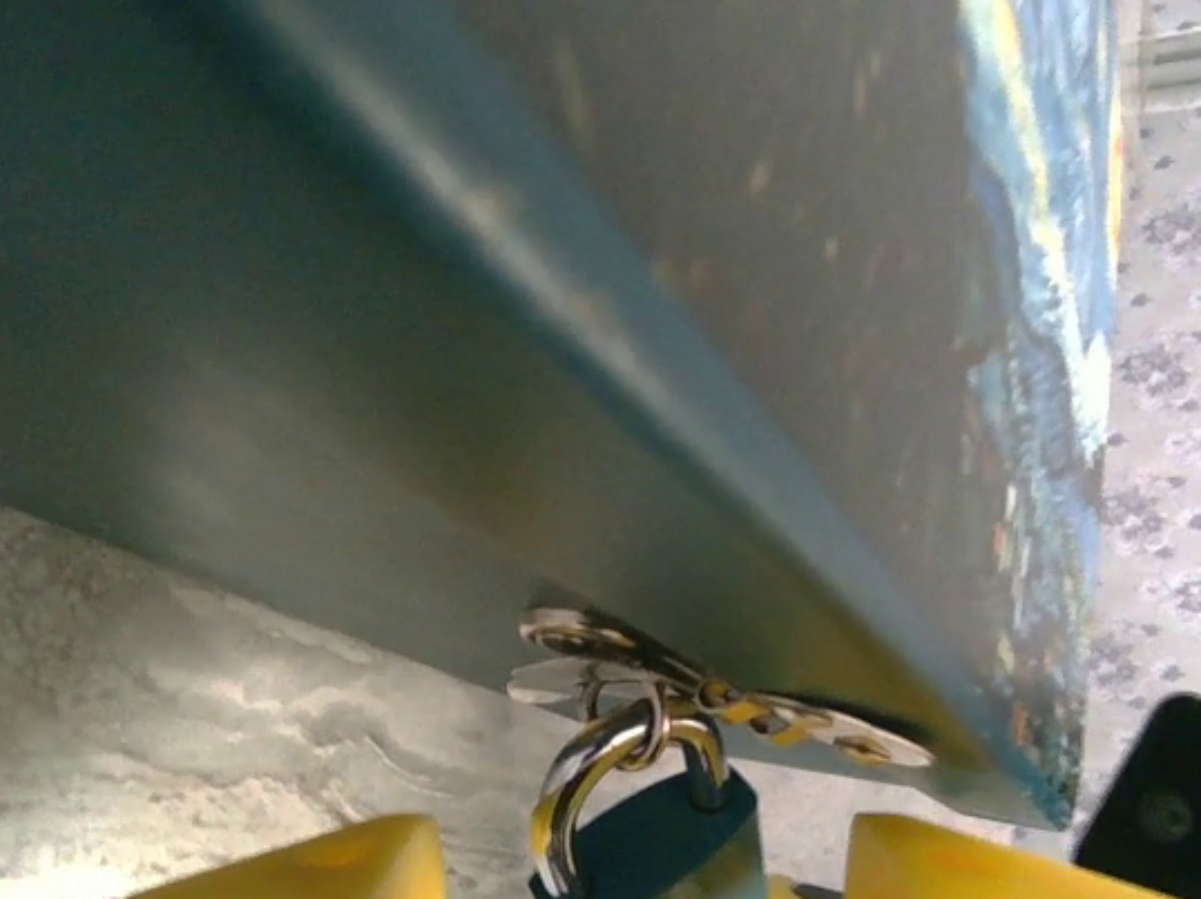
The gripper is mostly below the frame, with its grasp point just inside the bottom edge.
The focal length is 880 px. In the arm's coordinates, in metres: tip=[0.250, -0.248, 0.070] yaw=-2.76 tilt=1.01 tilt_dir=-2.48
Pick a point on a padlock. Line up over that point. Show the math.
Padlock: pixel (652, 897)
Where the gripper would land: (643, 861)
Error right in the picture ≈ -0.004 m
Error up in the picture ≈ 0.000 m
Picture right, in the arm's axes = (cos(yaw), sin(yaw)) = (cos(-2.76), sin(-2.76)) = (-0.928, -0.372)
Picture up, in the arm's axes = (-sin(yaw), cos(yaw)) = (0.372, -0.928)
Move = error right * picture right + error up * picture up = -0.004 * (-0.928, -0.372) + 0.000 * (0.372, -0.928) = (0.004, 0.001) m
Goal = tip + move = (0.250, -0.248) + (0.004, 0.001) = (0.254, -0.247) m
Length of the move = sqrt(0.004^2 + 0.001^2) = 0.004 m
Lined up before moving (within 0.02 m)? 0.004 < 0.02, so yes
